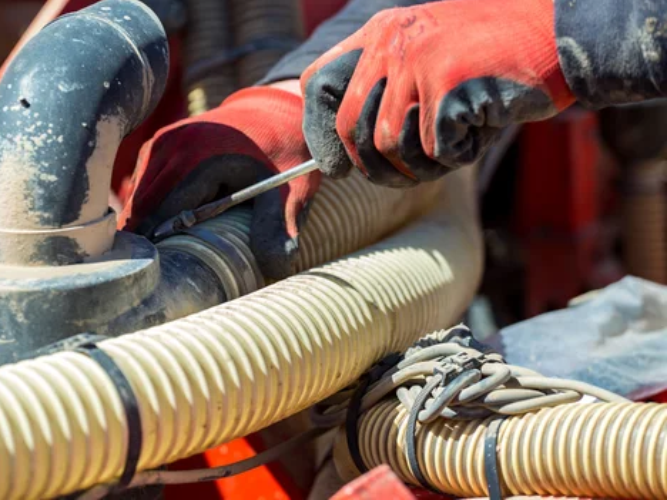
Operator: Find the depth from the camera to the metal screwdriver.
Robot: The z-distance from the camera to the metal screwdriver is 772 millimetres.
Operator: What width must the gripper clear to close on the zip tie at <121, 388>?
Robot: The width of the zip tie at <121, 388> is 6 millimetres.
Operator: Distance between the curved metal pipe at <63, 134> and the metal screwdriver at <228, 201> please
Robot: Going straight from the curved metal pipe at <63, 134> to the metal screwdriver at <228, 201> covers 138 millimetres.
